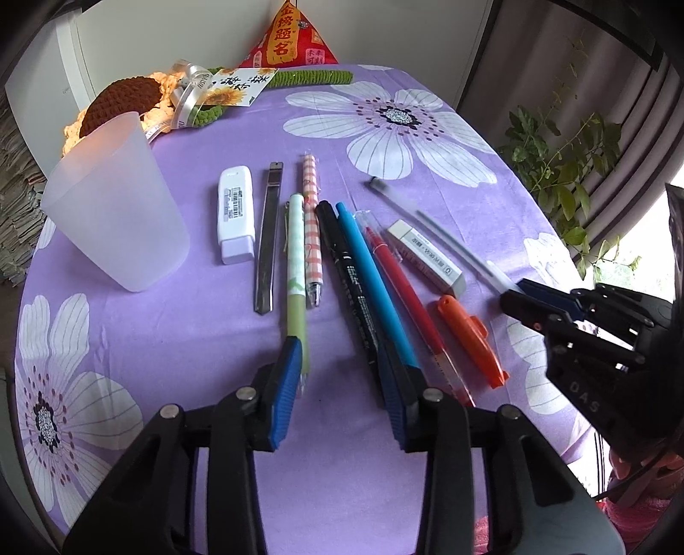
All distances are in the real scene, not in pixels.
<question>Distance, the spot at (x=487, y=314) to the spot at (x=292, y=284)? Tell me briefly.</question>
<answer>Roughly 12.6 centimetres in a straight line.</answer>
<question>I'd like to know the distance between the spot at (x=425, y=336) and the spot at (x=352, y=173). Tell me briefly.</question>
<answer>~14.0 centimetres</answer>
<question>what depth is the spot at (x=292, y=284) at
Tell me briefly.</question>
<answer>14.3 centimetres.</answer>
<question>Range to the spot at (x=487, y=314)? Answer in a sentence.</question>
<answer>It's 15.5 centimetres away.</answer>
<question>Report the depth value at the spot at (x=359, y=410). Tell me briefly.</question>
<answer>12.4 centimetres, roughly.</answer>
<question>How much distance separates the camera from the spot at (x=425, y=336)? Tell me briefly.</question>
<answer>Approximately 14.1 centimetres.</answer>
